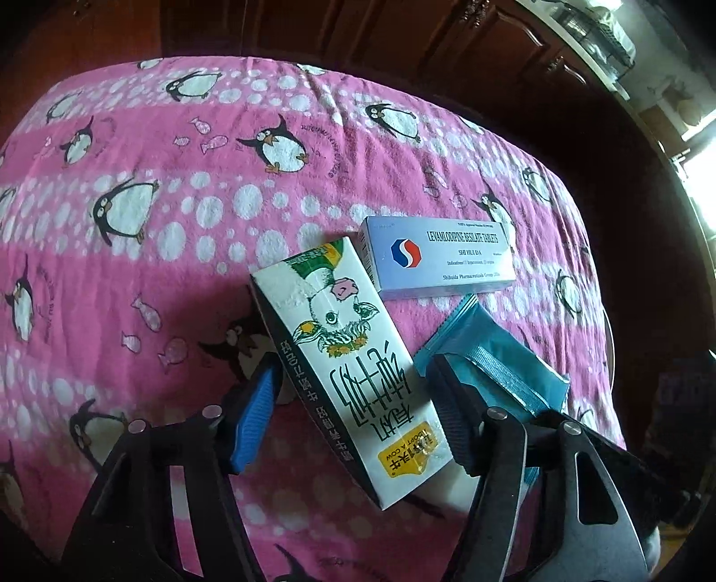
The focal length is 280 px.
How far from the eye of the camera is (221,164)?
0.152 m

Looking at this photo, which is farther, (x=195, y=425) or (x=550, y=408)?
(x=550, y=408)

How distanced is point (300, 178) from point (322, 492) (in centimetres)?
18.6

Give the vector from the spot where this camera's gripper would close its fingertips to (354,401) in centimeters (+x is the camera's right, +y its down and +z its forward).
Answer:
(0.0, 0.7, -3.0)

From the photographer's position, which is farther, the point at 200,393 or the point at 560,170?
the point at 560,170

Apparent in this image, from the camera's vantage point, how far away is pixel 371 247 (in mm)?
147

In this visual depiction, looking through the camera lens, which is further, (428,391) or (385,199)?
(385,199)

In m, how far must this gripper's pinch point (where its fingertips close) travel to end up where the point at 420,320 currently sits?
0.056

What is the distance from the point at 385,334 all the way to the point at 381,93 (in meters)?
0.244

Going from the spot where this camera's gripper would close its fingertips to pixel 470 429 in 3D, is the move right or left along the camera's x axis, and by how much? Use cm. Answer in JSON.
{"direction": "right", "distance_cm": 3.5}

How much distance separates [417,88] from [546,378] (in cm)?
127.1

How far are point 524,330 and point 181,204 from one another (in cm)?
25.9

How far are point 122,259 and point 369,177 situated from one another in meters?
0.171

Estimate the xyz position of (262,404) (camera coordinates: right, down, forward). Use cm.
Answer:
(-3.3, 3.9, 8.9)

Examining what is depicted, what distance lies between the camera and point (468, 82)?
86.2 cm

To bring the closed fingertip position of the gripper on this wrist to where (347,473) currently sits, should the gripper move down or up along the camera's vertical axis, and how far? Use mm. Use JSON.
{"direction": "down", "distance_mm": 60}

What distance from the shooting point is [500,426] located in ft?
0.218

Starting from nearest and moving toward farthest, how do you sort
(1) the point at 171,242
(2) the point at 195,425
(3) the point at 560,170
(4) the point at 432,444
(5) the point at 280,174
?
(2) the point at 195,425 → (4) the point at 432,444 → (1) the point at 171,242 → (5) the point at 280,174 → (3) the point at 560,170

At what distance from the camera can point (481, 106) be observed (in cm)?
98.2

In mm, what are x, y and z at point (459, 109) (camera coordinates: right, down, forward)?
(502, -871, 1030)

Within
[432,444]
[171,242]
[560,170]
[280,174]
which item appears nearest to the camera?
[432,444]

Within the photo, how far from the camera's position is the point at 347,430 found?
0.098 meters

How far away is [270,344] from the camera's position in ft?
0.438

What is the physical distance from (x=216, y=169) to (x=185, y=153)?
0.031 m

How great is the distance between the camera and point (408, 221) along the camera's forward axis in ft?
0.520

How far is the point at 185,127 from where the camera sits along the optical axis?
150mm

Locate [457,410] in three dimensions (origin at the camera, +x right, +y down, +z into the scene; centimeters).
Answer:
(3.4, 3.9, 8.2)
